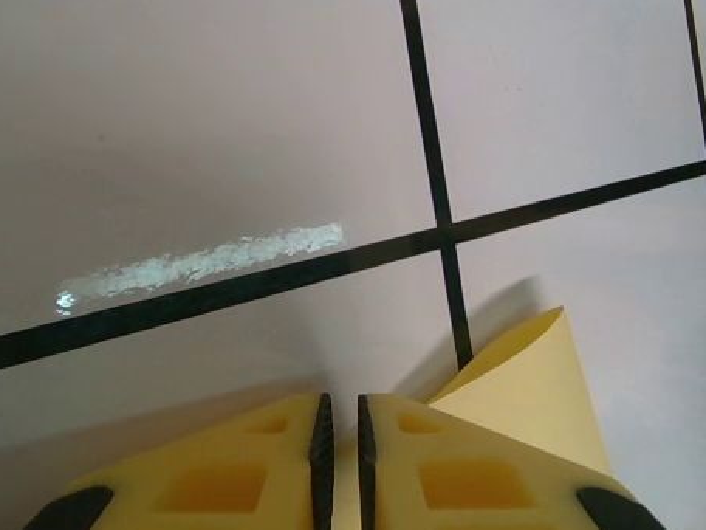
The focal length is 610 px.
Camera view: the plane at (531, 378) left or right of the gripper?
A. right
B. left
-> A
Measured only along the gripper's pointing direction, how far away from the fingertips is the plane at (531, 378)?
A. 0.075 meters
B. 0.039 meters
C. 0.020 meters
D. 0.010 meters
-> C
